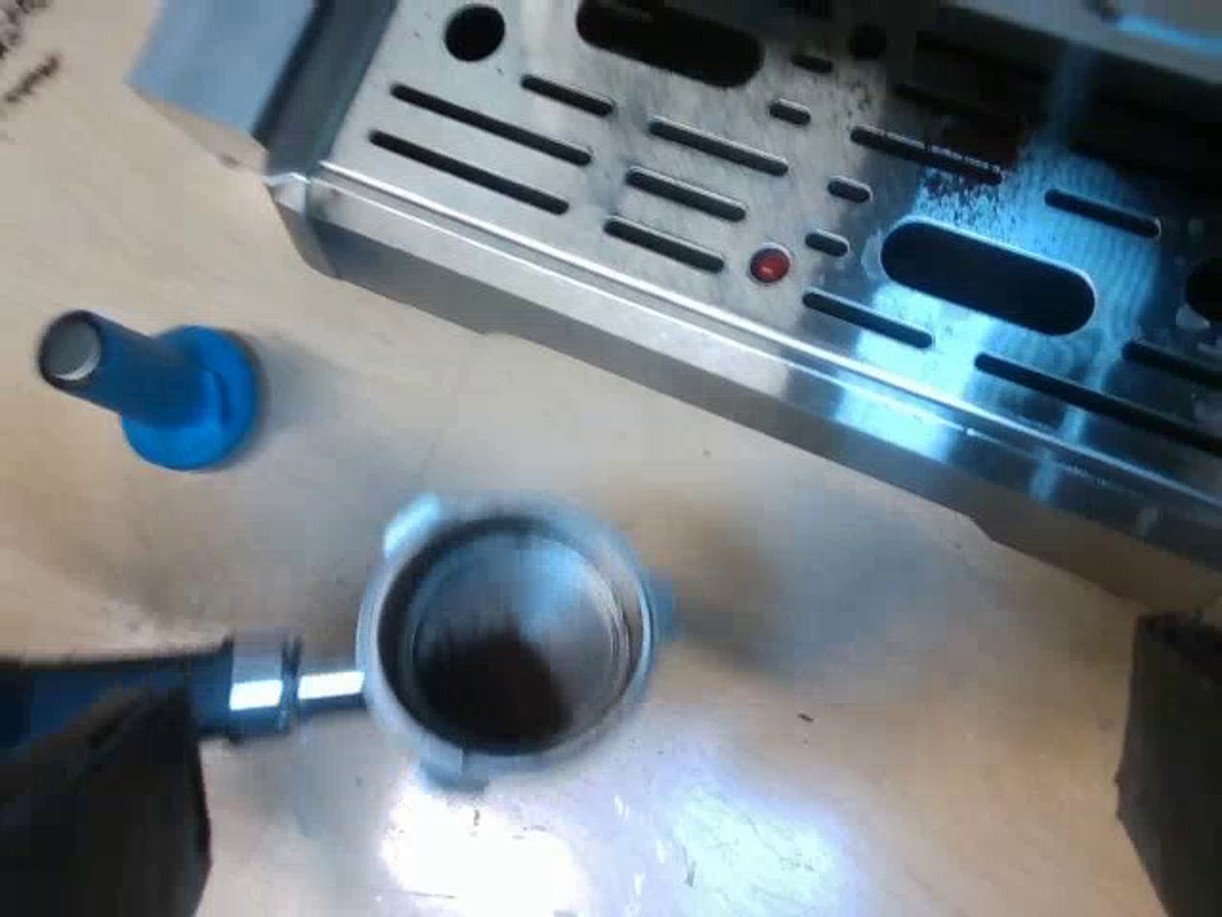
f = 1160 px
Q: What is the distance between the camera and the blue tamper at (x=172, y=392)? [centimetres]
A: 37.9 cm
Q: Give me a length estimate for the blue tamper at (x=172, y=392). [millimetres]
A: 73 mm
